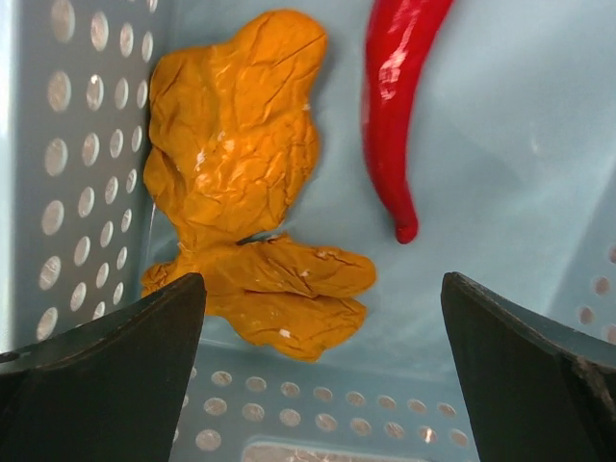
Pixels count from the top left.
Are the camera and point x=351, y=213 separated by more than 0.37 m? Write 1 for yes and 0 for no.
0
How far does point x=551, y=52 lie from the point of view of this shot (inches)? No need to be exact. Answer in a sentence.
From where the picture was taken, point x=551, y=52 is about 6 in away.
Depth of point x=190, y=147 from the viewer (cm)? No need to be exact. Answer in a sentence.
Point x=190, y=147 lies at roughly 14 cm from the camera.
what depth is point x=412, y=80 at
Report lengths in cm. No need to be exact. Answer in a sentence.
From the lens, point x=412, y=80 is about 14 cm away.
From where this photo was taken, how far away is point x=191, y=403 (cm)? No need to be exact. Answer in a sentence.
The depth of point x=191, y=403 is 16 cm.
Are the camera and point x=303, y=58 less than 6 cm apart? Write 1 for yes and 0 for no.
0
